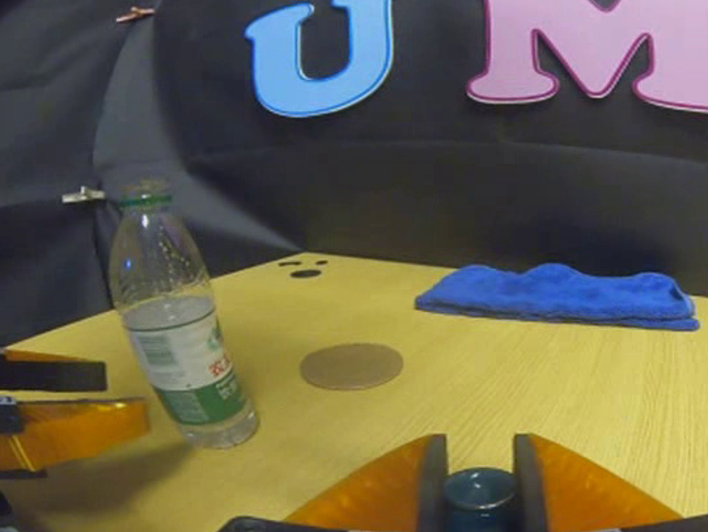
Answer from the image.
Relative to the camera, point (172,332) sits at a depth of 9.8 inches.
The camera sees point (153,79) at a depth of 37.4 inches.
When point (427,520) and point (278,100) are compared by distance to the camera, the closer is point (427,520).
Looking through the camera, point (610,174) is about 18.0 inches away.
